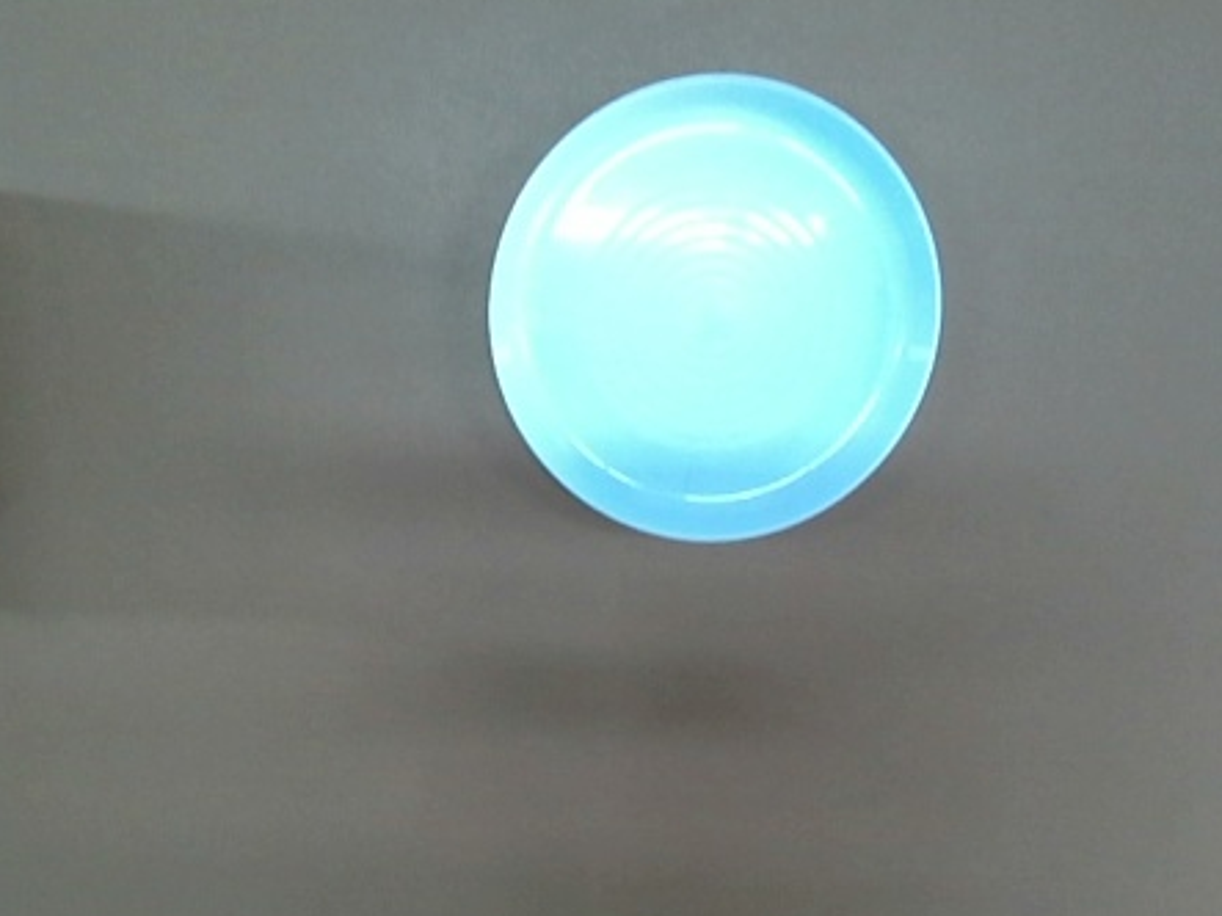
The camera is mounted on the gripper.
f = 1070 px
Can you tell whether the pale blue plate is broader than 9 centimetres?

Yep.

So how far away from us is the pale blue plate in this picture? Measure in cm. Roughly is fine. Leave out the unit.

45

